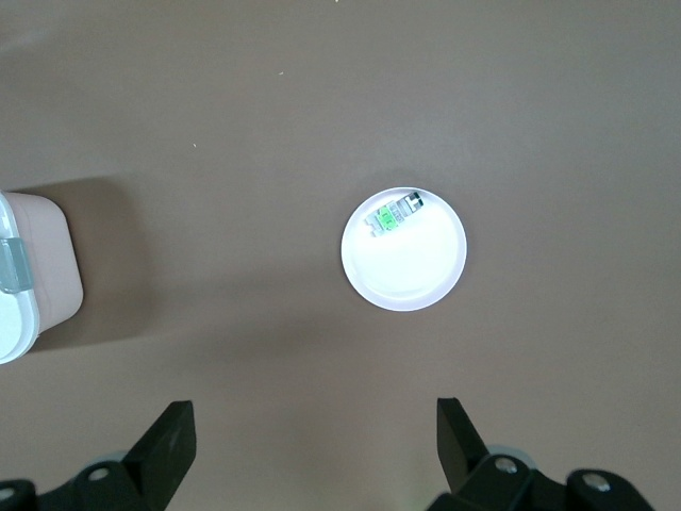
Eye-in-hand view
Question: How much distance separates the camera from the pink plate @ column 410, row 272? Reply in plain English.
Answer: Roughly 0.627 m.

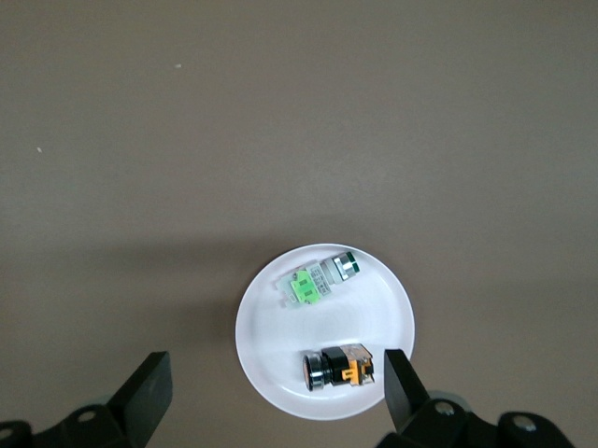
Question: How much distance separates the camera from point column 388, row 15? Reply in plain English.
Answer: Roughly 0.378 m.

